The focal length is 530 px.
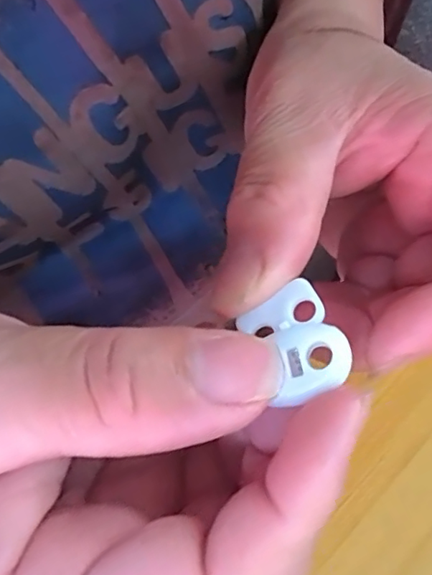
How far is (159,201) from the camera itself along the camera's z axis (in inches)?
8.82

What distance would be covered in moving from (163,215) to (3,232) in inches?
2.42

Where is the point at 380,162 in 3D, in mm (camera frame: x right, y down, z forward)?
(42, -32, 125)

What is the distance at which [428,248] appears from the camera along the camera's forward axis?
0.12m

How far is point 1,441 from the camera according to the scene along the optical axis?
0.10 meters

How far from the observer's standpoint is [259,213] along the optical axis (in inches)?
4.58

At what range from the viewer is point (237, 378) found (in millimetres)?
99

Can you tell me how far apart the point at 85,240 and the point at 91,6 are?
0.289ft

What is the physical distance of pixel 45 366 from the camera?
0.323 feet

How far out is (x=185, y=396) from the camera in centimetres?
9.9

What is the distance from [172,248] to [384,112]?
120 millimetres

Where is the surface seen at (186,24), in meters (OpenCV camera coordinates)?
(-0.008, -0.090, 0.176)

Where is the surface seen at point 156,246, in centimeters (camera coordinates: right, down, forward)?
(-2.1, -1.8, 22.5)

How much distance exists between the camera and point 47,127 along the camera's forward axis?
18.2 centimetres

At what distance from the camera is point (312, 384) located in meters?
0.10
